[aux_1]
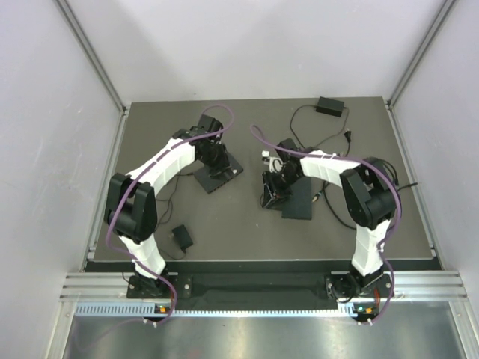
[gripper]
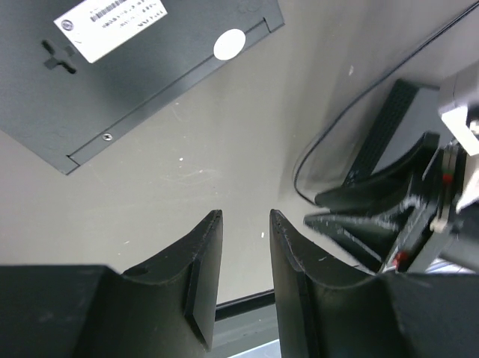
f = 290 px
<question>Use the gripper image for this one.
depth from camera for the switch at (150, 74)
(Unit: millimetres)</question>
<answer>approx. 158 mm</answer>
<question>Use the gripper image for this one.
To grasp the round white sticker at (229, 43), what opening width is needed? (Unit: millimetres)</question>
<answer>approx. 14 mm</answer>
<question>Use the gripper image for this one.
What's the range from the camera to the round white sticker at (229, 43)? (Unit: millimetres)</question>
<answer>approx. 165 mm</answer>
